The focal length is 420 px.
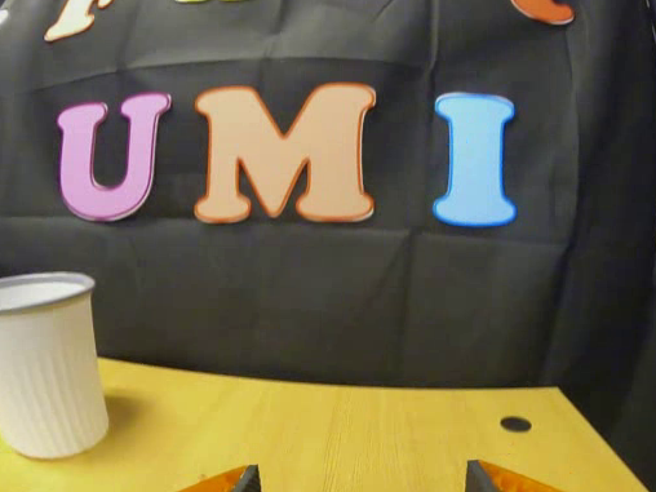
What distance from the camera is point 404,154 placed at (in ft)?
2.42

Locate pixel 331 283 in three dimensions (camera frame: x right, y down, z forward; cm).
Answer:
(0.6, 7.8, 77.0)

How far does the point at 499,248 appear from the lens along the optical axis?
74.9cm

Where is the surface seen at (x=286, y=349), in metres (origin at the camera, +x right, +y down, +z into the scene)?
(-0.084, 0.227, 0.793)

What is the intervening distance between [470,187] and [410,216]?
13.1 cm

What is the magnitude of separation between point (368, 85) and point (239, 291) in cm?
49.9

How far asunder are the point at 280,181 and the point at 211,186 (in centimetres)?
13.3

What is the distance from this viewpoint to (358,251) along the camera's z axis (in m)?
0.76

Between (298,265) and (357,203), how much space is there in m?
0.17

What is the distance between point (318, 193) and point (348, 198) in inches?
2.16

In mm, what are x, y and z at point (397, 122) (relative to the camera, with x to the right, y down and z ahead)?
(122, -261, 733)

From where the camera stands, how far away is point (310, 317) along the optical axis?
0.78m

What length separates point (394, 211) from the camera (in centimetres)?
75.2

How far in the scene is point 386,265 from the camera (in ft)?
2.50

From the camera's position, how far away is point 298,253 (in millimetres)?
765

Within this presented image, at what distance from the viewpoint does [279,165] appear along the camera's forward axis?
75.3cm

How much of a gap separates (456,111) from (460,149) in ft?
0.27

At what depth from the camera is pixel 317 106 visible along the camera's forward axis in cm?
73.5
